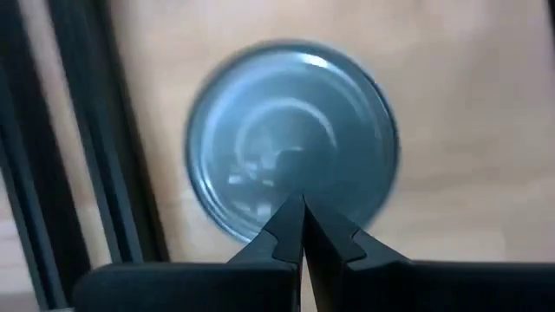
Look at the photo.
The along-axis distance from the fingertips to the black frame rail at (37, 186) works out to 0.044 m.
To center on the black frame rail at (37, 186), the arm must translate left.
